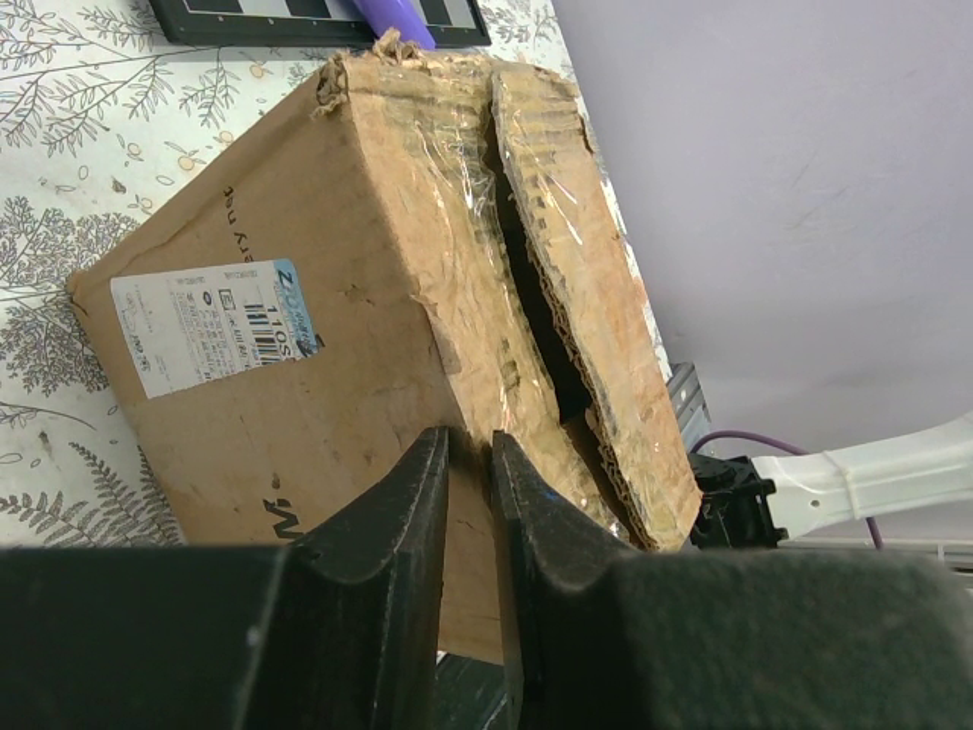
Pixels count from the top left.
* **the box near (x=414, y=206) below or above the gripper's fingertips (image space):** above
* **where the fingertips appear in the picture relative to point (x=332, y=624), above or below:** above
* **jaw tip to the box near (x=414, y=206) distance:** 6 cm
